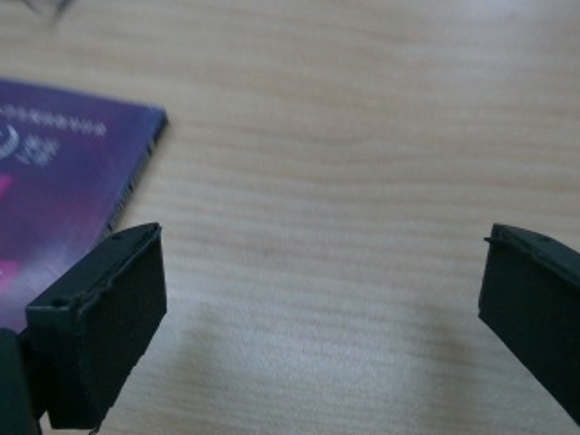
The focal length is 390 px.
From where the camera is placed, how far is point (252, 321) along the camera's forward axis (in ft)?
0.37

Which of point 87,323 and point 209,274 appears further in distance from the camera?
point 209,274

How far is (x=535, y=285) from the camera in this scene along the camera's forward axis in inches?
2.96

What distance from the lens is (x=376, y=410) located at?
101mm

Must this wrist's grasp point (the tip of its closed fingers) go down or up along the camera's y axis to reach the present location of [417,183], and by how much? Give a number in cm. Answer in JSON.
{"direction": "up", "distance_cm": 2.0}

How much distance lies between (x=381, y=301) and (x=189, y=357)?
57mm

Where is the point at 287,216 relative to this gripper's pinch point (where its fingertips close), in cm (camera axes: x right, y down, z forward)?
(-0.9, -0.9, 1.9)

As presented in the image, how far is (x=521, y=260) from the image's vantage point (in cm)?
7.8

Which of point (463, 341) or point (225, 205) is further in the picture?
point (225, 205)

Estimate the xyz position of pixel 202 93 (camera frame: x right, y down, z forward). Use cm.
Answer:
(-3.6, -5.1, 16.3)

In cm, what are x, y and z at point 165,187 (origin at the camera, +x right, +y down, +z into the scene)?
(-4.4, -1.0, 13.8)

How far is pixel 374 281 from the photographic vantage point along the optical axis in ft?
0.39

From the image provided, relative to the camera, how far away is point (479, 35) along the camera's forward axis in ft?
0.59

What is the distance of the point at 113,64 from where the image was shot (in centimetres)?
17.4

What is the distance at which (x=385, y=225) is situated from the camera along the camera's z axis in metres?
0.13

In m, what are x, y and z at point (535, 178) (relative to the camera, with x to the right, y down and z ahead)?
(0.086, -0.014, 0.138)

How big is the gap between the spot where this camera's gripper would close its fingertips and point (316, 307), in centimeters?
1.8

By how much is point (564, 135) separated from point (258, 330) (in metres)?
0.13

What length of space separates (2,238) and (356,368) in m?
0.11

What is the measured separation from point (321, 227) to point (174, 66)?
102 mm

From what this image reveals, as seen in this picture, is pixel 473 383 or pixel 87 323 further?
pixel 473 383

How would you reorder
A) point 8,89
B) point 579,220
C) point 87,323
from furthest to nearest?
point 8,89 > point 579,220 > point 87,323

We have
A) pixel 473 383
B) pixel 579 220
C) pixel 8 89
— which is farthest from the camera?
pixel 8 89

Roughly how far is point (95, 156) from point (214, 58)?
0.07 m

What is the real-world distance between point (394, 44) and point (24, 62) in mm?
167

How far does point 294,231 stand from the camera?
12.8cm

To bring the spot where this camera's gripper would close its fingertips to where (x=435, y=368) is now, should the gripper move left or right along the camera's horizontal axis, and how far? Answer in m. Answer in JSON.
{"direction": "right", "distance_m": 0.031}
